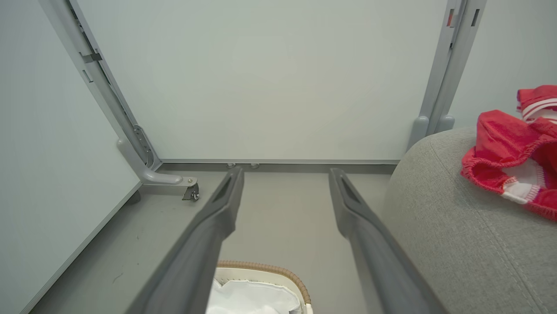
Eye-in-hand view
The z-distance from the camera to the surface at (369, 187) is 66 centimeters.
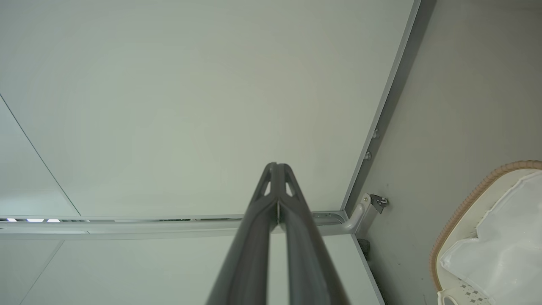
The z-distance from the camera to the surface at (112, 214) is 77 centimeters.
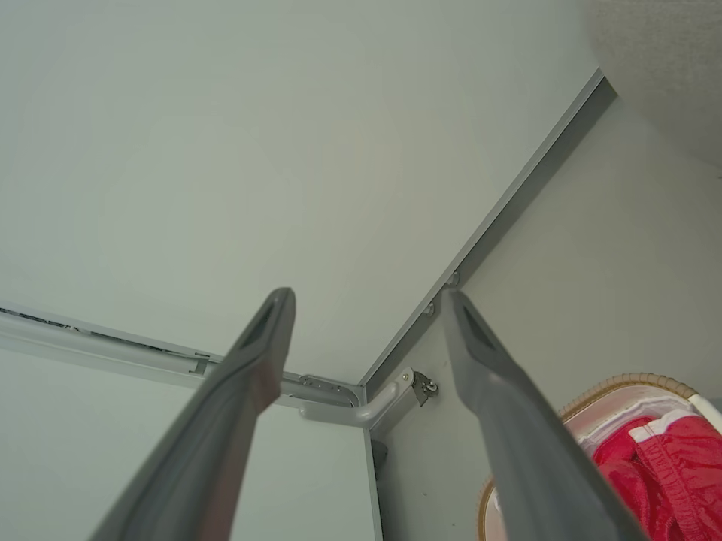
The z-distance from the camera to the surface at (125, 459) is 56 centimeters.
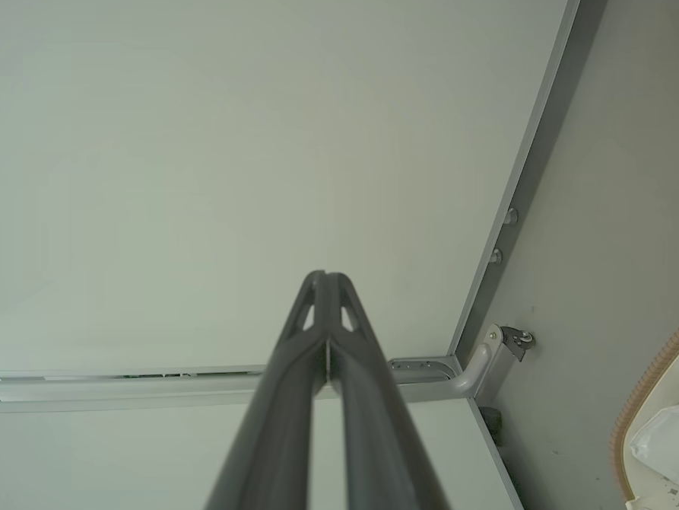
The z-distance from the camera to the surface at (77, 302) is 67 centimeters.
